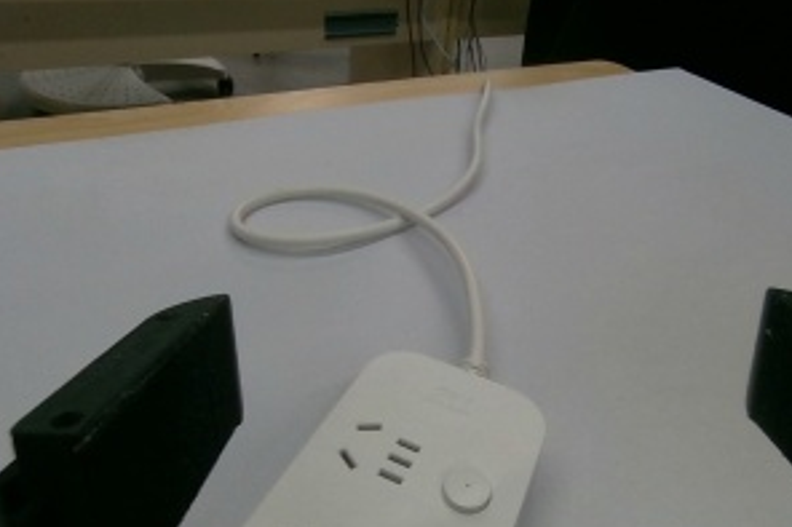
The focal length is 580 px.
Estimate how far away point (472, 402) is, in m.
0.20
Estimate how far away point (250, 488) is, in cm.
19.7
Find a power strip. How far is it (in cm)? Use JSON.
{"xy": [381, 525], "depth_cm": 15.9}
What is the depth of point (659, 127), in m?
0.52
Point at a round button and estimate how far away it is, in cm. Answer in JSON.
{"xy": [466, 488], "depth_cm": 16.9}
